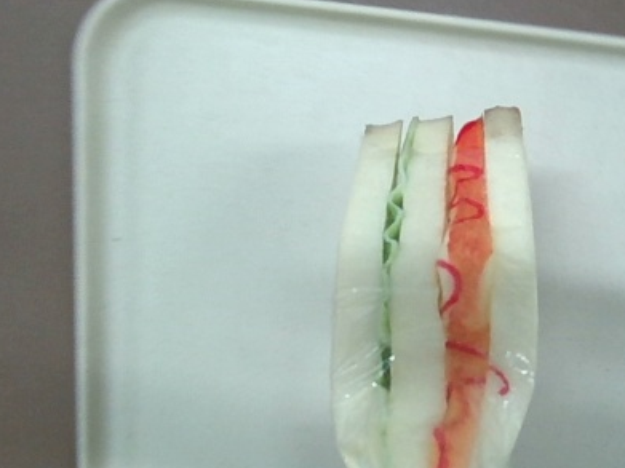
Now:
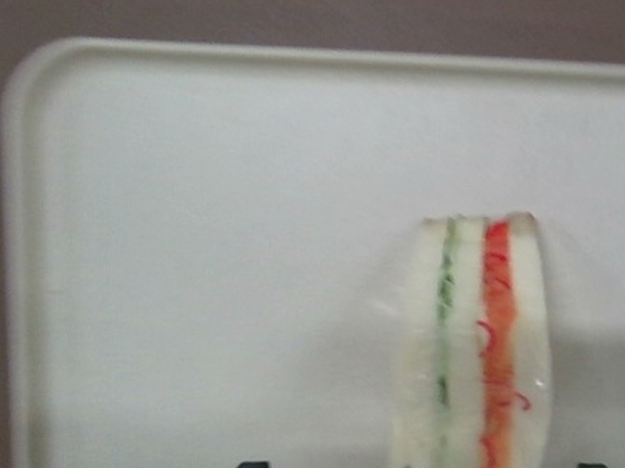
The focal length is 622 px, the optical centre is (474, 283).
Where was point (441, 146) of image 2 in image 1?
hidden
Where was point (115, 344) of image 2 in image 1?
[176, 295]
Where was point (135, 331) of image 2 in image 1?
[196, 283]
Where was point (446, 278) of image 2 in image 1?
moved
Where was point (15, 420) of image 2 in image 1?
[74, 364]
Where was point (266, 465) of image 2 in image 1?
on the gripper
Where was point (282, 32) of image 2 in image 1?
out of view
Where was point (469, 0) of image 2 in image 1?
out of view
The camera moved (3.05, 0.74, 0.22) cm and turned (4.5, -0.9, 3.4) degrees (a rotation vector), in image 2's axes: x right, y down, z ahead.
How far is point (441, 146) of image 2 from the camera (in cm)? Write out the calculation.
Same point in image 1: hidden, so can't triangulate
Depth by eye ≈ 25.8 cm
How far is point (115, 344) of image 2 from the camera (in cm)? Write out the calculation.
Same point in image 1: (176, 295)
Lens distortion: small
Corrected for the turn = (176, 295) rotated by (-4.5, 0.9, -3.4) degrees = (189, 361)
Parallax in x = 189 - 115 = 74 px
Pixels from centre = 189 - 474 = -285 px
Depth = (focal length × move right - pixels from centre × move ahead) / parallax = (622 × 3.05 - (-285) × 0.22) / 74 = (1897.1 - (-62.7)) / 74 = 1959.8 / 74 = 26.5 cm
